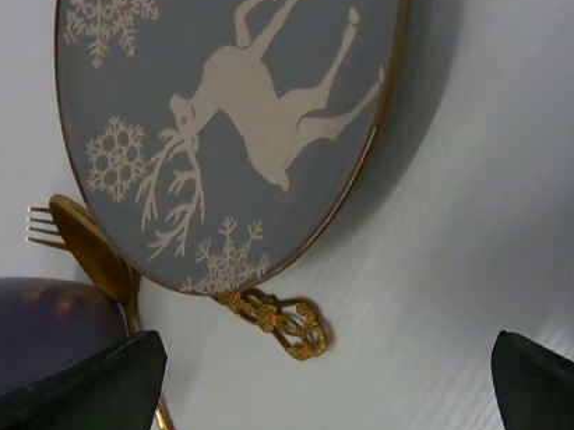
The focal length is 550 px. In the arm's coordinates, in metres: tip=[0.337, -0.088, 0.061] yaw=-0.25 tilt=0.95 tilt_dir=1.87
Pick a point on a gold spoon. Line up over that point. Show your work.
Gold spoon: pixel (85, 240)
Where the gripper would land: (424, 312)
Offset right in the picture ≈ -0.181 m
Offset up in the picture ≈ 0.022 m
Picture right, in the arm's axes = (cos(yaw), sin(yaw)) = (cos(-0.25), sin(-0.25)) = (0.969, -0.247)
Picture up, in the arm's axes = (-sin(yaw), cos(yaw)) = (0.247, 0.969)
Move = offset right × picture right + offset up × picture up = -0.181 × (0.969, -0.247) + 0.022 × (0.247, 0.969) = (-0.170, 0.066) m
New position = tip + move = (0.337, -0.088) + (-0.170, 0.066) = (0.167, -0.022) m
Distance to move = √((-0.170)² + 0.066²) = 0.182 m
Already lined up (within 0.02 m)? 0.182 ≥ 0.02, so no
